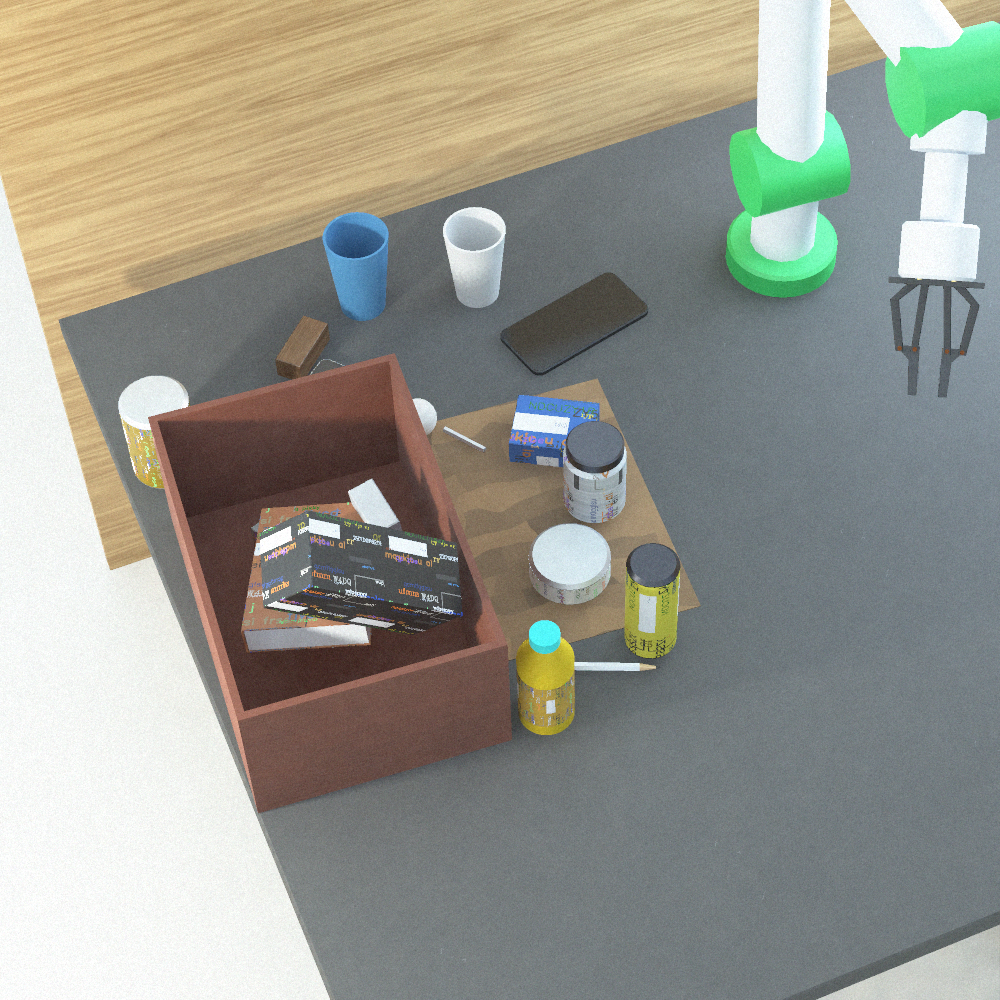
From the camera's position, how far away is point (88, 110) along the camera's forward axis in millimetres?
2627

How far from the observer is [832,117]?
2571mm

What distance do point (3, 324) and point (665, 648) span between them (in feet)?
5.035

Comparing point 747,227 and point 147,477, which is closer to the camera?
point 147,477

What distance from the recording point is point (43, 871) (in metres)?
2.977

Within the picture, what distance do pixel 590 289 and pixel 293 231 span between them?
16.74 inches

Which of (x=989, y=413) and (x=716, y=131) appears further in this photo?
(x=716, y=131)

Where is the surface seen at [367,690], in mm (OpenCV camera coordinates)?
(-123, 177, 2187)

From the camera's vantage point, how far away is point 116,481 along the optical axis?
3121 mm

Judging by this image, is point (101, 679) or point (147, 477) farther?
point (101, 679)

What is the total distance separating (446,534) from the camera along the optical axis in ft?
7.694

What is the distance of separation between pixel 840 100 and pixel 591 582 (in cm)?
80.4

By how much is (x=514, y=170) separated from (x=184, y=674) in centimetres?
80.4

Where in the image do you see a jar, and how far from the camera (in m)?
(594, 472), 2.423 m

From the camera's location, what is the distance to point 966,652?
2.385 metres

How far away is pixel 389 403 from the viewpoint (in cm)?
246.9

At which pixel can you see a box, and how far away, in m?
(546, 428), 2.533 m

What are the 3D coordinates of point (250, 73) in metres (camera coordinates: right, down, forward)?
(-0.284, -0.485, 2.680)

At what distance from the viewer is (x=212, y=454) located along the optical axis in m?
2.444
